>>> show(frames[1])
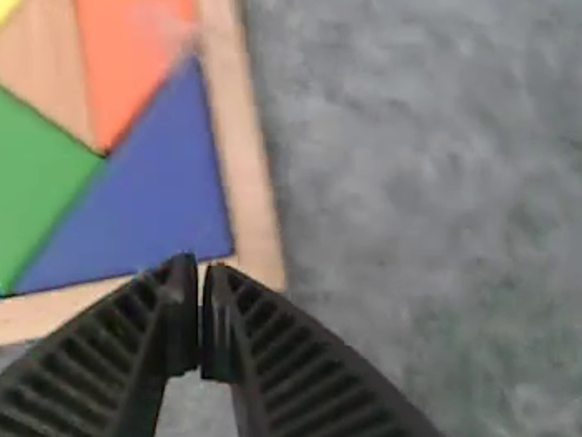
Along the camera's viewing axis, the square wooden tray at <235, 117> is 17.8 cm out.
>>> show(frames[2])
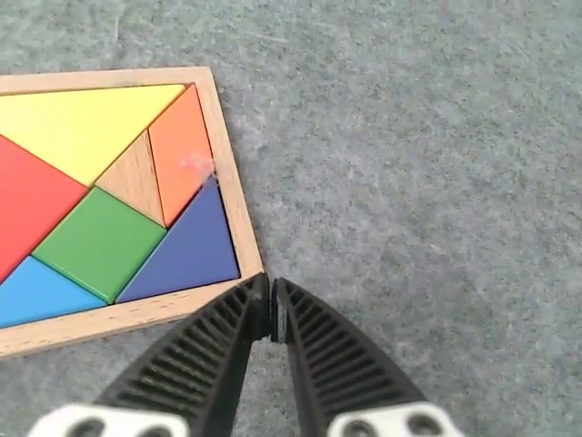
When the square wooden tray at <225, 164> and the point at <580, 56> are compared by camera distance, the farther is the point at <580, 56>.
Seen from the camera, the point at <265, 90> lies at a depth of 22.7 cm.
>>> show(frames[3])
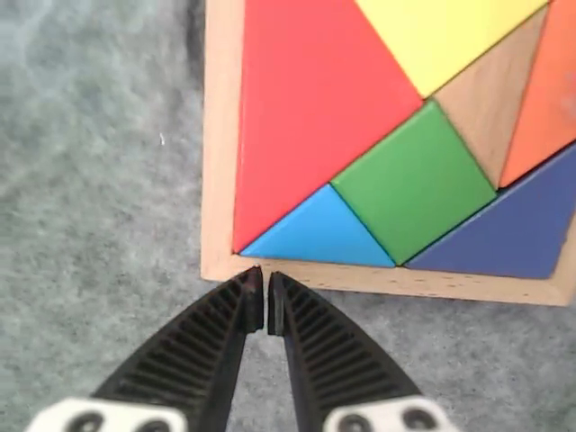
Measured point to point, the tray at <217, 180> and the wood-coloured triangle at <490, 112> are 8.9 cm apart.
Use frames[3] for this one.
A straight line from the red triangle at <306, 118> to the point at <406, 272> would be 6.4 cm long.
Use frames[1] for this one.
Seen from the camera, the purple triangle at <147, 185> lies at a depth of 17.1 cm.
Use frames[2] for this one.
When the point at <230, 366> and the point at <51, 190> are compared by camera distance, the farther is the point at <51, 190>.
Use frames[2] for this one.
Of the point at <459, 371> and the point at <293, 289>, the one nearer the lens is the point at <293, 289>.
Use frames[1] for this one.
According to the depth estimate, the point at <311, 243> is 18.3 cm from the camera.
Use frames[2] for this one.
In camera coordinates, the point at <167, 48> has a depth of 22.4 cm.
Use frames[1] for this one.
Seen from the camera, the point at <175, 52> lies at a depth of 17.6 cm.
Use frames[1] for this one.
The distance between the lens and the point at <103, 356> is 10.6 cm.
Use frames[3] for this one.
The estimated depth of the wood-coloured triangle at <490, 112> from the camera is 12.7 cm.
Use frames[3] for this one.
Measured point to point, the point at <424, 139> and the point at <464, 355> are 8.6 cm apart.
